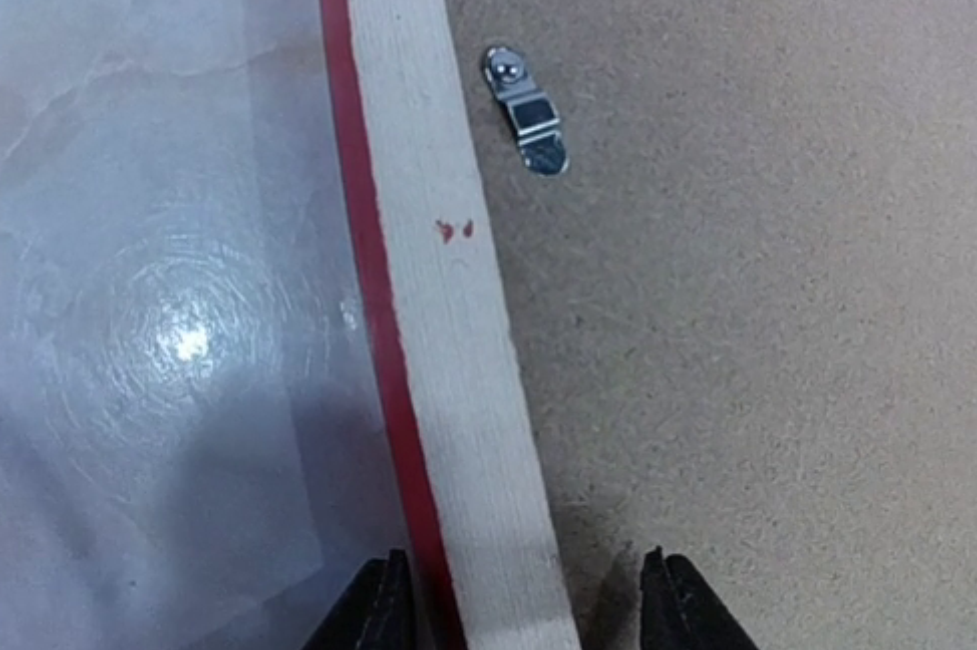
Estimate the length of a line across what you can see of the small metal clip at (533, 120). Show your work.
Physical size ~ 2.5 cm
Endpoints: (498, 46), (558, 173)
Size in pixels = sqrt((558 - 498)**2 + (173 - 46)**2) = 140 px
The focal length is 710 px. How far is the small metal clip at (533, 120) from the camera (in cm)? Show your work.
Distance from the camera = focal length * physical size / size in pixels = 710 * 2.5 / 140 = 12.7 cm
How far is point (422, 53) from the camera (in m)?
0.110
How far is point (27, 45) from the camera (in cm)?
9.6
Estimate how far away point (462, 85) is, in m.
0.119
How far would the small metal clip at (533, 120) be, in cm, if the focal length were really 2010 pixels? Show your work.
Distance from the camera = focal length * physical size / size in pixels = 2010 * 2.5 / 140 = 35.9 cm
